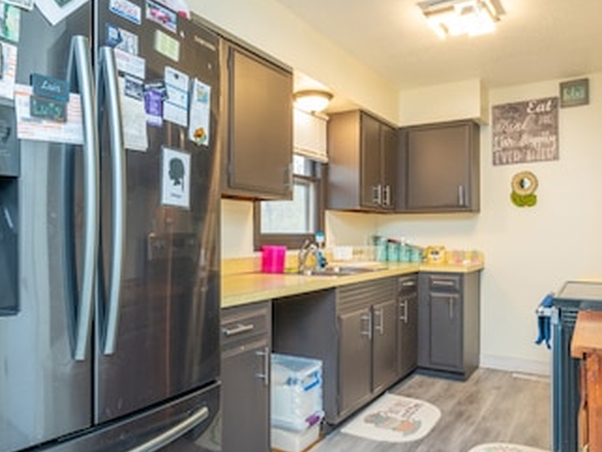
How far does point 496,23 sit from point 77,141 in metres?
2.76

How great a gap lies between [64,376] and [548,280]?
387 centimetres

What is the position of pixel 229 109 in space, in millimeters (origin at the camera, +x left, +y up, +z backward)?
(353, 577, -2456)

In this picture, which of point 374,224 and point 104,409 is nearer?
point 104,409

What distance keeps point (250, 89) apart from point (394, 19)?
3.55 feet

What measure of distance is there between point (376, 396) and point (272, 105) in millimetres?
1976

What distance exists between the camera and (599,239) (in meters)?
3.78

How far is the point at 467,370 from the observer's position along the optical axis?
12.4ft

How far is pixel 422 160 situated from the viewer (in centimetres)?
422

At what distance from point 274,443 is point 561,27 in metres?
3.03

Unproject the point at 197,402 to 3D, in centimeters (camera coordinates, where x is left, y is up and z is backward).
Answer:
(30, -51, -140)

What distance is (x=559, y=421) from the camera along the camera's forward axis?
1.78 metres

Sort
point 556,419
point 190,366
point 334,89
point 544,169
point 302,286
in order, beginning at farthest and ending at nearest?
point 544,169 > point 334,89 > point 302,286 > point 556,419 > point 190,366

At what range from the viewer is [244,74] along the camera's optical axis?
256 centimetres

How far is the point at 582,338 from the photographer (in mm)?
1358

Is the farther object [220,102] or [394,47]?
[394,47]

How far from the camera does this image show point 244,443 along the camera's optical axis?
2.02 meters

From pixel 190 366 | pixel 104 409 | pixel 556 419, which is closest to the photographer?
pixel 104 409

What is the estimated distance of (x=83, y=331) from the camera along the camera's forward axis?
1.05 meters

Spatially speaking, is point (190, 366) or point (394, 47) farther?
point (394, 47)

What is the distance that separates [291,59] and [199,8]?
760 mm

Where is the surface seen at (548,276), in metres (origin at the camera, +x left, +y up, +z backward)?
(-2.04, -0.42, -3.95)

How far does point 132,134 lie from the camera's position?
3.97ft
